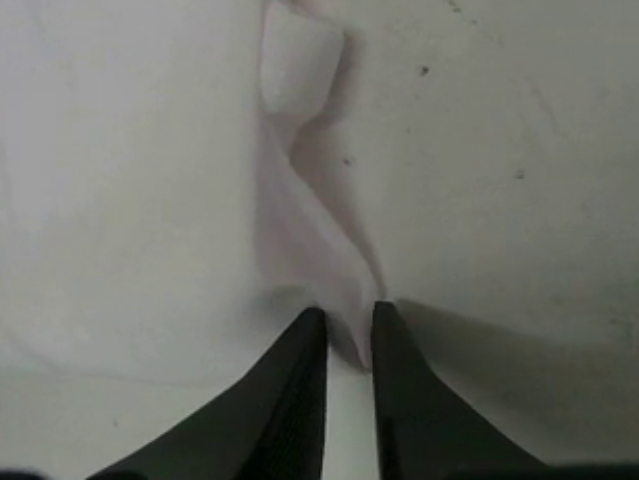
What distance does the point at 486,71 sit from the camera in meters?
0.124

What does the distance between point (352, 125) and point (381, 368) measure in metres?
0.051

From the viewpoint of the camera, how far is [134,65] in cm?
19.0

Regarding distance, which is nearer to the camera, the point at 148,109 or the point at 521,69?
the point at 521,69

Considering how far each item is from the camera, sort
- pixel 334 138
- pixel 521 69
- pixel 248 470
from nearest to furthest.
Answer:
pixel 248 470
pixel 521 69
pixel 334 138

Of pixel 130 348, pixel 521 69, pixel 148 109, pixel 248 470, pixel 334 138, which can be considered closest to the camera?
pixel 248 470

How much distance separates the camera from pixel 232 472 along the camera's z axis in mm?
78

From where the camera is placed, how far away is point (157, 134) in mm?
188

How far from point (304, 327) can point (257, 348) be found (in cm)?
4.9

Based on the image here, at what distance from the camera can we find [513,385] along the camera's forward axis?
0.134m

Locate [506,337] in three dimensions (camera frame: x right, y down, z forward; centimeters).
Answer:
(3.1, 1.6, 13.3)

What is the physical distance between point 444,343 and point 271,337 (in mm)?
45

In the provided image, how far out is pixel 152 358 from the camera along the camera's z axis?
0.211 meters

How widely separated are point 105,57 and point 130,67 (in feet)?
0.037

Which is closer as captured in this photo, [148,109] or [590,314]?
[590,314]

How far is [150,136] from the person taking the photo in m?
0.191

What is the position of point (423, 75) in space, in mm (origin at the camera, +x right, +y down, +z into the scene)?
(17, -27, 133)

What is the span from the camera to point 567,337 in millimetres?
124

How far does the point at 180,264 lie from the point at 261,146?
4.3 centimetres

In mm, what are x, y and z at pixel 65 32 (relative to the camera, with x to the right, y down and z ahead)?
(-64, -53, 210)

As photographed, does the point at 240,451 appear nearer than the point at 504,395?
Yes

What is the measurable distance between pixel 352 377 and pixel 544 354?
45 mm

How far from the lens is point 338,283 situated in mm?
156
